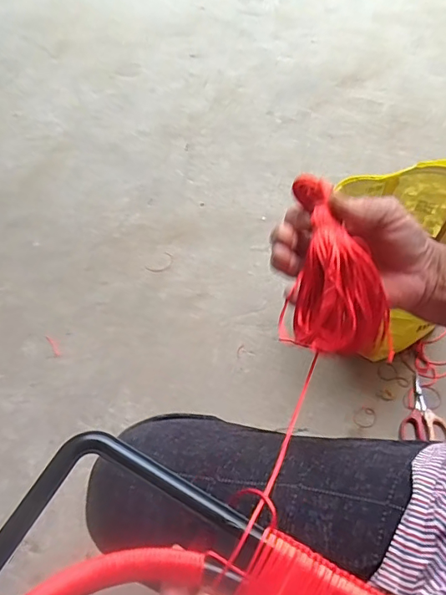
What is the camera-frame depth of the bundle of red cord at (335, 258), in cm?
37.8
